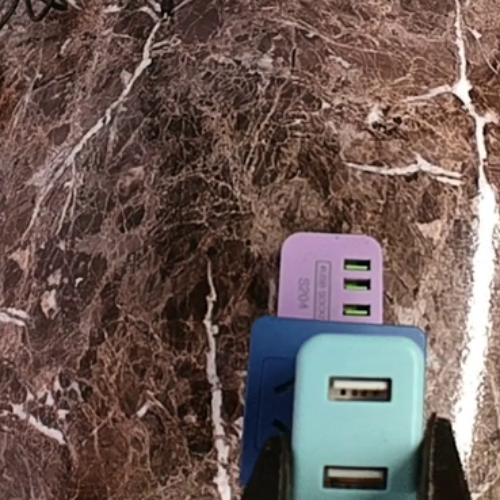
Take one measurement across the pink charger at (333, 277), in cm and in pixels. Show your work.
True size ≈ 4.9 cm
Edge pixels: (280, 275), (383, 280)
Apparent size = √((383 − 280)² + (280 − 275)²) = 103 px
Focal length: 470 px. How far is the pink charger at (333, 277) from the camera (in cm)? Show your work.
Depth = focal length × true size / apparent size = 470 × 4.9 / 103 = 22.4 cm
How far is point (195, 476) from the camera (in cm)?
20.6
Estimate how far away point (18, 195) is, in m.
0.259
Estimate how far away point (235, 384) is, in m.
0.225
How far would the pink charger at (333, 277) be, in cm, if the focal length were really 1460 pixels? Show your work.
Depth = focal length × true size / apparent size = 1460 × 4.9 / 103 = 69.5 cm
